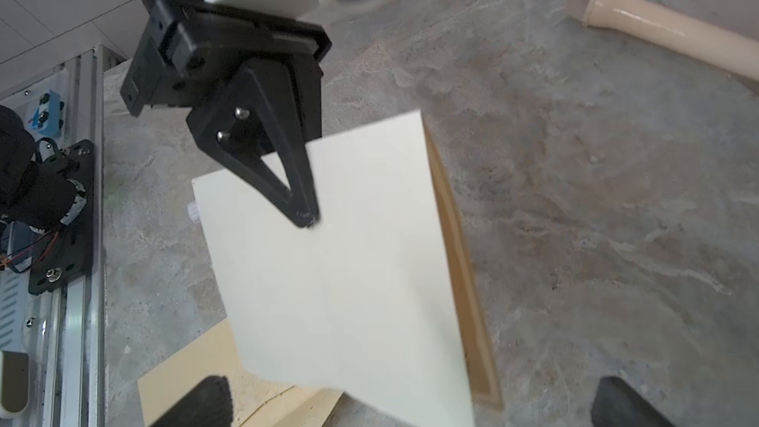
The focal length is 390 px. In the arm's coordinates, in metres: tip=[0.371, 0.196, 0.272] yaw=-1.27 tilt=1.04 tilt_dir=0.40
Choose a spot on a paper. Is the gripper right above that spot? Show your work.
Paper: pixel (336, 295)
Going straight down, the gripper lands at: (434, 419)
Offset right in the picture ≈ -0.048 m
Offset up in the picture ≈ 0.054 m
Picture right, in the arm's axes = (cos(yaw), sin(yaw)) = (cos(-1.27), sin(-1.27)) = (0.296, -0.955)
Picture up, in the arm's axes = (-sin(yaw), cos(yaw)) = (0.955, 0.296)
Move = offset right * picture right + offset up * picture up = -0.048 * (0.296, -0.955) + 0.054 * (0.955, 0.296) = (0.037, 0.062) m
Target = tip + move = (0.371, 0.196) + (0.037, 0.062) = (0.408, 0.258) m
Distance to move = sqrt(0.037^2 + 0.062^2) = 0.072 m
Lined up (within 0.02 m)? 0.072 >= 0.02, so no
